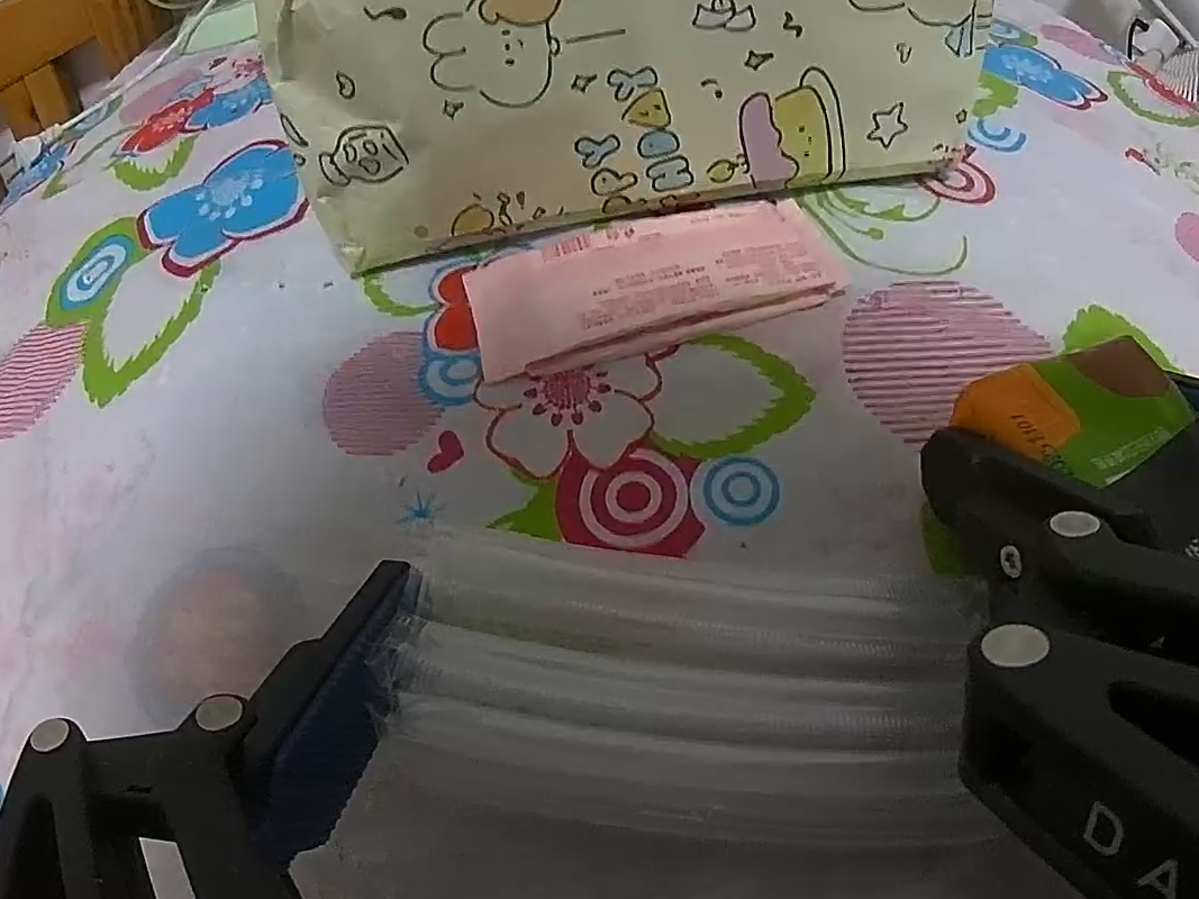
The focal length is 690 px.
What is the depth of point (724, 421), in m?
0.146
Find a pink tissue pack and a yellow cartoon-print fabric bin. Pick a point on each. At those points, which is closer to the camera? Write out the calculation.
Pink tissue pack: at (637, 285), depth ≈ 16.2 cm
Yellow cartoon-print fabric bin: at (512, 42), depth ≈ 13.6 cm
Depths: 13.6 < 16.2
Answer: yellow cartoon-print fabric bin
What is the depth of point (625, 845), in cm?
8.9
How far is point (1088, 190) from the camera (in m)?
0.220
